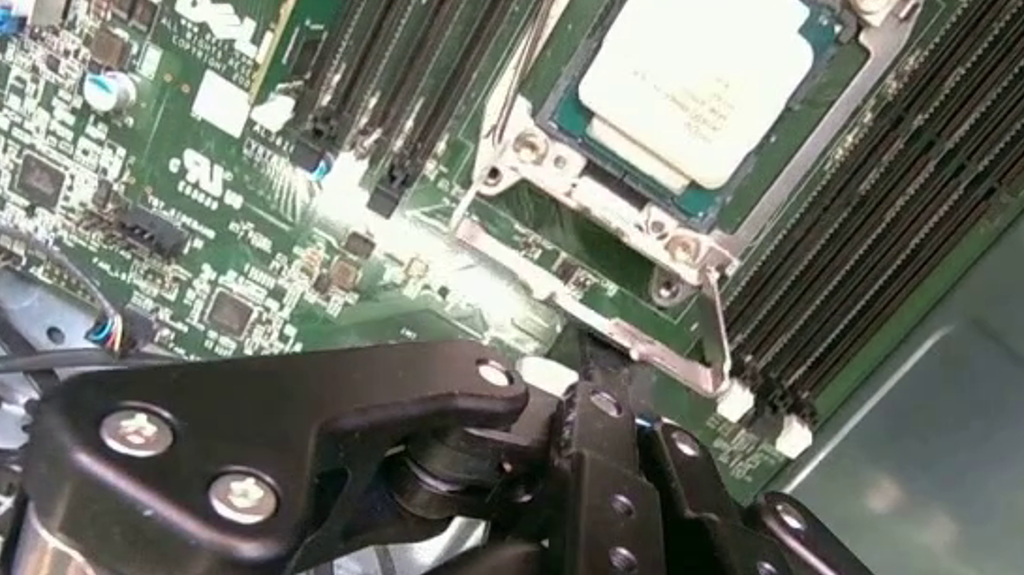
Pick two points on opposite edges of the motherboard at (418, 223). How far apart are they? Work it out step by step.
True span ≈ 27.1 cm
Opposite edges: (2, 223), (1004, 223)
Apparent span = 1004 − 2 = 1002 px
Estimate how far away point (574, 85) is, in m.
0.176
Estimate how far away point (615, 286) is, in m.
0.205
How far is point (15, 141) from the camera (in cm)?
19.5
